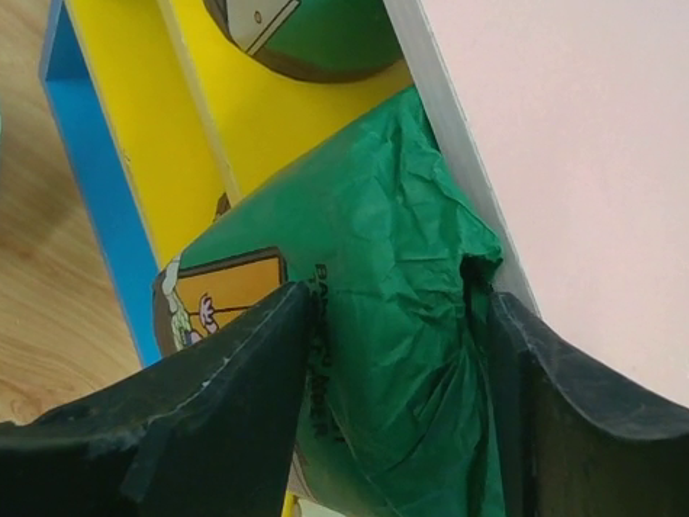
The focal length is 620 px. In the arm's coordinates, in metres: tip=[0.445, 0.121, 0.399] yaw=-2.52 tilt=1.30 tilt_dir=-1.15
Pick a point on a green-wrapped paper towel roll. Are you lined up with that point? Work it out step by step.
Green-wrapped paper towel roll: pixel (393, 215)
Where the gripper would land if it went straight down: (397, 301)
Offset right in the image ≈ -0.008 m
Offset up in the image ≈ 0.016 m
Image right, in the arm's axes = (cos(yaw), sin(yaw)) = (cos(-2.52), sin(-2.52)) = (-0.813, -0.582)
Image up, in the arm's axes = (-sin(yaw), cos(yaw)) = (0.582, -0.813)
Move = offset right * image right + offset up * image up = -0.008 * (-0.813, -0.582) + 0.016 * (0.582, -0.813) = (0.016, -0.008) m
Goal = tip + move = (0.445, 0.121) + (0.016, -0.008) = (0.461, 0.113) m
Length of the move = sqrt(0.016^2 + (-0.008)^2) = 0.018 m
Lined up (within 0.02 m)? 0.018 < 0.02, so yes
